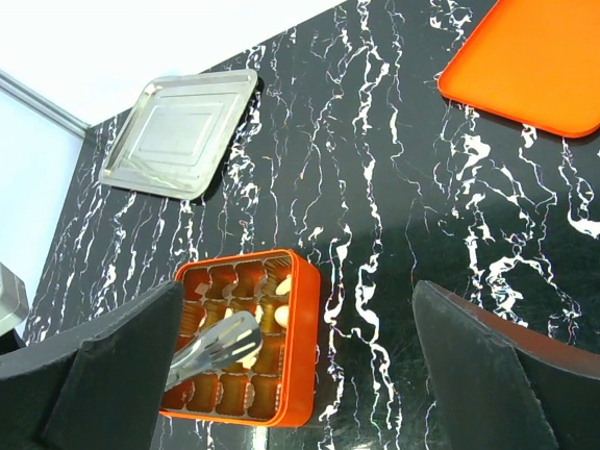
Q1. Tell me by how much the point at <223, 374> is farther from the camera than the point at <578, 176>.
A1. 0.067 meters.

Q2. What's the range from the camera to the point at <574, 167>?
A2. 0.390 meters.

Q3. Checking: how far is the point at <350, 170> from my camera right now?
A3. 0.529 meters.

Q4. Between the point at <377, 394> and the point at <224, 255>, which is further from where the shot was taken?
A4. The point at <224, 255>.

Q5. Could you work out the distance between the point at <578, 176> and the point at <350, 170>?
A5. 0.248 meters.

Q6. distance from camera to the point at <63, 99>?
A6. 0.964 meters.

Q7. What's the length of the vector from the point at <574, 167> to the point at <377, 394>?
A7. 0.292 meters.

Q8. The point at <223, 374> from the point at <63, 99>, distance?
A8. 0.837 meters.

